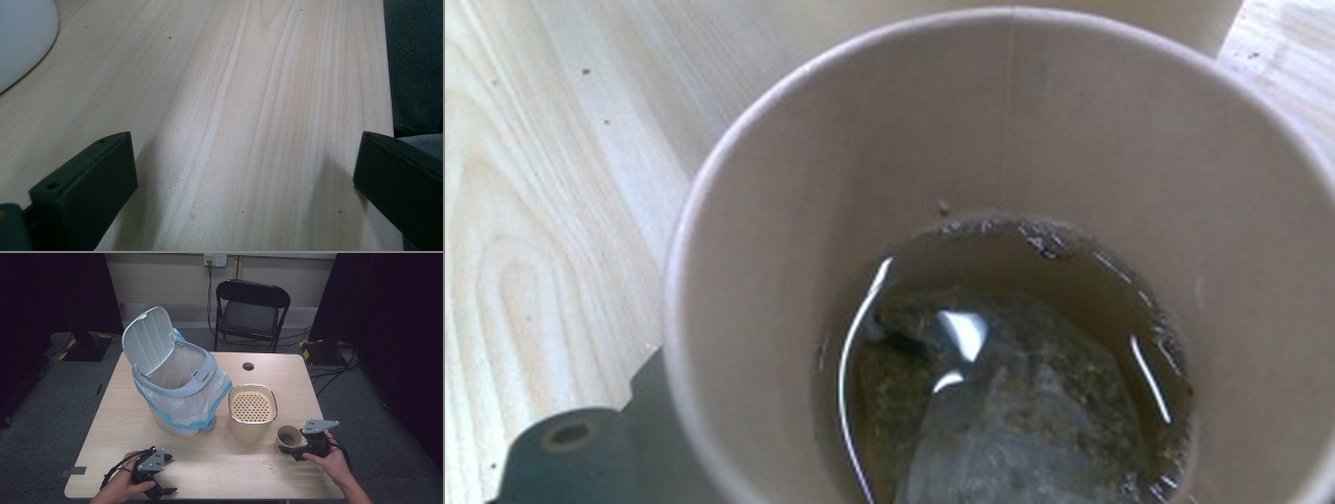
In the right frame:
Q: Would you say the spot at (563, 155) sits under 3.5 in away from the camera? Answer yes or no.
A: no
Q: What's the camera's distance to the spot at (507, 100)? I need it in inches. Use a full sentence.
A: From the viewpoint of this photo, the spot at (507, 100) is 8.8 in away.
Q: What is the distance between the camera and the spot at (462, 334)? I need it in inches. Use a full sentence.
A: The estimated depth of the spot at (462, 334) from the camera is 6.5 in.
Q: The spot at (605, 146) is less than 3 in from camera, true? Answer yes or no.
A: no
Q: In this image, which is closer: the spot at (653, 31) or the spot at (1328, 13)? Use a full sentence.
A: Between the spot at (653, 31) and the spot at (1328, 13), the one more in the foreground is the spot at (1328, 13).
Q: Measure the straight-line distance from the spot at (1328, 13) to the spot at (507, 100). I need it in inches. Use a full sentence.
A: The Euclidean distance from the spot at (1328, 13) to the spot at (507, 100) measures 11.3 in.
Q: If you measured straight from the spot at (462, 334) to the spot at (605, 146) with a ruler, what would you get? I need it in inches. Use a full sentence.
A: The vector from the spot at (462, 334) to the spot at (605, 146) has a length of 2.7 in.
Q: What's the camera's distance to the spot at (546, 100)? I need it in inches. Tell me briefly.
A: The depth of the spot at (546, 100) is 8.7 in.
